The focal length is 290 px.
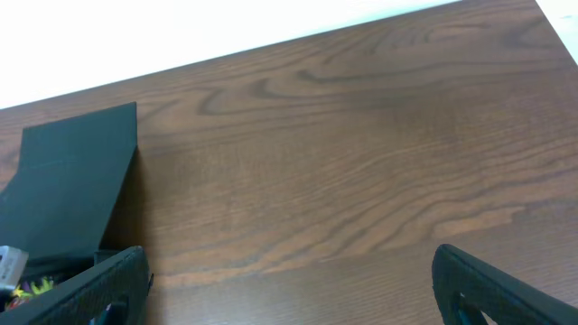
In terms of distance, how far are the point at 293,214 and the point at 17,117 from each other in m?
0.51

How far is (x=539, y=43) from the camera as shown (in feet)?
1.41

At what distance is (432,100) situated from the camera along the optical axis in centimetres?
42.1

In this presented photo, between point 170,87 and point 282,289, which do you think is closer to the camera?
point 282,289

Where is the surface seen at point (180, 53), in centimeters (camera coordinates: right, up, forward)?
(-18.1, 18.3, 49.7)

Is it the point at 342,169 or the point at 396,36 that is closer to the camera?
the point at 342,169

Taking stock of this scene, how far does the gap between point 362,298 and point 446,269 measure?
0.997 feet

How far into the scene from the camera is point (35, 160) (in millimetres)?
468

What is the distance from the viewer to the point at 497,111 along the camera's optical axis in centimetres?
40.4

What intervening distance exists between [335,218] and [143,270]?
31.3 centimetres

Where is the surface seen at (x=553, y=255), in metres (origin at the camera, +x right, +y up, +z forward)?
(0.314, -0.111, 0.342)

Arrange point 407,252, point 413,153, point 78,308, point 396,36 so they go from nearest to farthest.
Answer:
1. point 78,308
2. point 407,252
3. point 413,153
4. point 396,36

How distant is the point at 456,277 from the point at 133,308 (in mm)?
95

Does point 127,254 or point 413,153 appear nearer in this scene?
point 127,254

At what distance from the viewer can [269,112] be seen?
0.45m

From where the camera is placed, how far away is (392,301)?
347 mm

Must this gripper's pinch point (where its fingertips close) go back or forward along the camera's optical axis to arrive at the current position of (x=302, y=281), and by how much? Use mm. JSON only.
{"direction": "forward", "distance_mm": 272}

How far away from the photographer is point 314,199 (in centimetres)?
39.7

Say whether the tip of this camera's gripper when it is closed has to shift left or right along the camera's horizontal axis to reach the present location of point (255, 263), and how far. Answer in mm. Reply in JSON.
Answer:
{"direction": "left", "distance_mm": 40}

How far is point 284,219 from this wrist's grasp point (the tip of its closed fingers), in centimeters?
30.2

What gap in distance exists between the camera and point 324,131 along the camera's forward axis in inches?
16.79

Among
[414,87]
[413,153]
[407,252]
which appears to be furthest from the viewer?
[414,87]

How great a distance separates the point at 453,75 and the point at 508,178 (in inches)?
6.43

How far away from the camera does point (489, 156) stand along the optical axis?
386mm

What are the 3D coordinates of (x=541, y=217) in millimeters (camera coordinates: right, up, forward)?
(313, -69, 356)

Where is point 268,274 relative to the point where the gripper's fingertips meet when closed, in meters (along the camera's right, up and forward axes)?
(-0.022, -0.111, 0.279)

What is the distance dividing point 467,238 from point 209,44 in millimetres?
477
